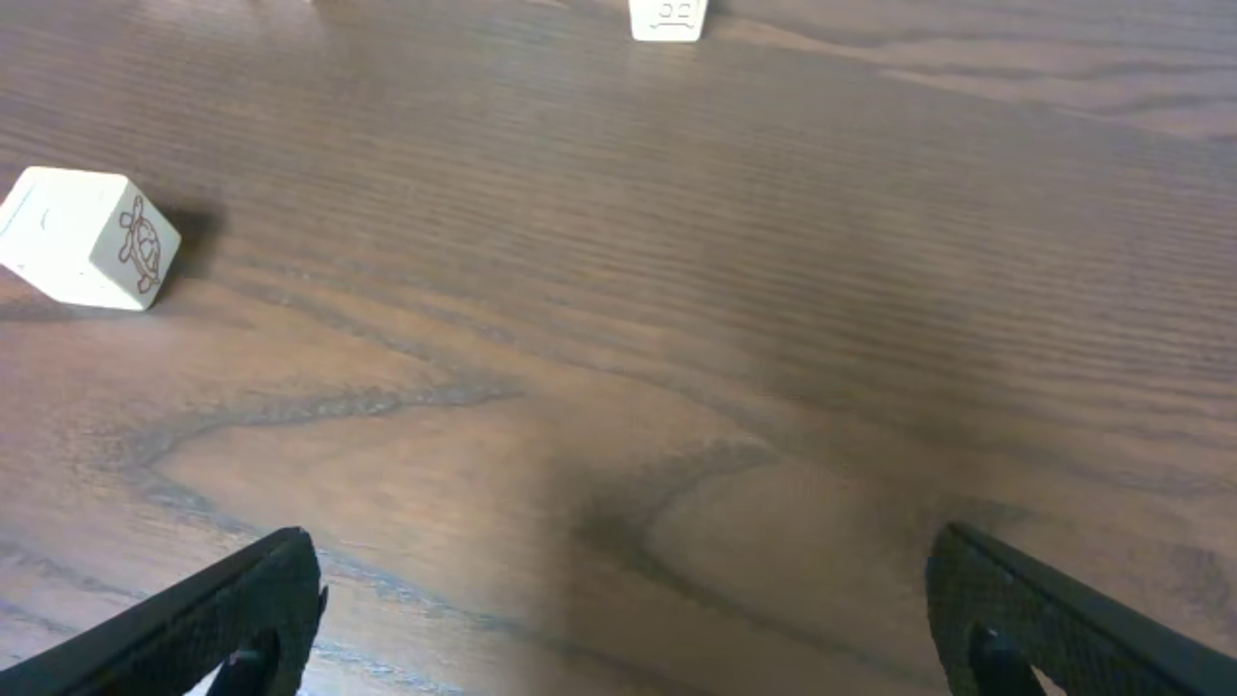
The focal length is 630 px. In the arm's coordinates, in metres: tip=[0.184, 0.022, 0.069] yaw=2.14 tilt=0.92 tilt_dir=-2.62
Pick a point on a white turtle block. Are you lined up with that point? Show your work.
White turtle block: at (87, 238)
Spot straight below the gripper: (594, 618)
Offset right in the image ≈ -0.145 m
Offset up in the image ≈ 0.094 m
Image right, in the arm's axes = (cos(yaw), sin(yaw)) = (cos(2.14), sin(2.14)) = (-0.539, 0.842)
Image up, in the arm's axes = (-sin(yaw), cos(yaw)) = (-0.842, -0.539)
Move = offset right × image right + offset up × image up = -0.145 × (-0.539, 0.842) + 0.094 × (-0.842, -0.539) = (-0.001, -0.173) m
New position = tip + move = (0.184, 0.022) + (-0.001, -0.173) = (0.183, -0.151) m
Distance to move = √((-0.001)² + (-0.173)²) = 0.173 m
Lined up (within 0.02 m)? 0.173 ≥ 0.02, so no
